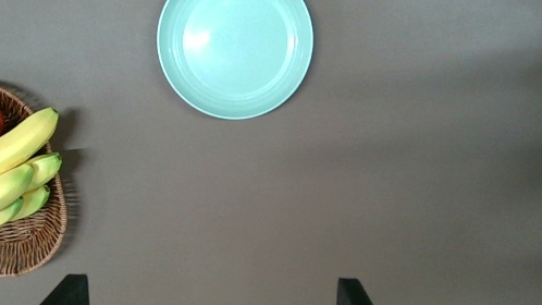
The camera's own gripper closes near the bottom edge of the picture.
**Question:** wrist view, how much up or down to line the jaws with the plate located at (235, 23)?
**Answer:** That's 18.2 cm up, gripper frame.

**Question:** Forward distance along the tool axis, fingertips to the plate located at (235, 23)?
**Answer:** 40.4 cm or so.

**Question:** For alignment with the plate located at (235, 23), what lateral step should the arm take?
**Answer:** 0.3 cm right, roughly.

